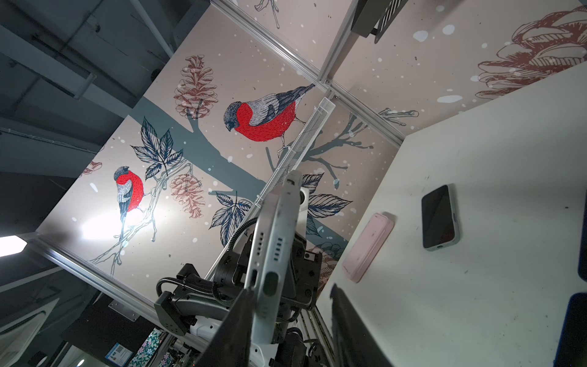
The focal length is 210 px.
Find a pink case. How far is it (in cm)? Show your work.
Location: (376, 232)
Endpoints: (347, 277), (385, 216)
Apparent size = sqrt((385 - 347)^2 + (277 - 216)^2) = 72 px
Real size: about 20.0 cm
Depth = focal length * real size / apparent size = 210 * 20.0 / 72 = 58.3 cm
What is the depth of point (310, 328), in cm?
68.3
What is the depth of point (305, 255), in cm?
27.8
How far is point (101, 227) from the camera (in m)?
0.731
